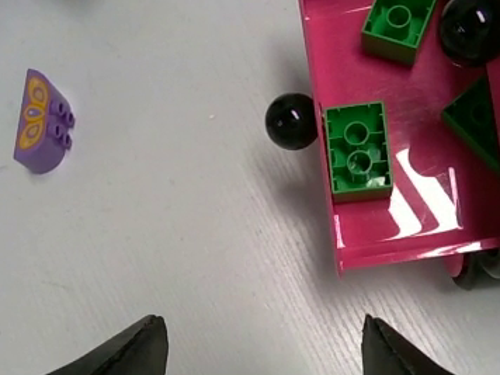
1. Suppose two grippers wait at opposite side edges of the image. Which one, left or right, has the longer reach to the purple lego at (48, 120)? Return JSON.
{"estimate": "right"}
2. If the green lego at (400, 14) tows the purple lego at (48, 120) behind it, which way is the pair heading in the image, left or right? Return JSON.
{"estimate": "right"}
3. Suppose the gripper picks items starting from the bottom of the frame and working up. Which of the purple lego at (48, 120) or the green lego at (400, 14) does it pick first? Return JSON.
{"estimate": "the purple lego"}
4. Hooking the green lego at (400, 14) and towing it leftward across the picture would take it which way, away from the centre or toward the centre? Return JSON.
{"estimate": "toward the centre"}
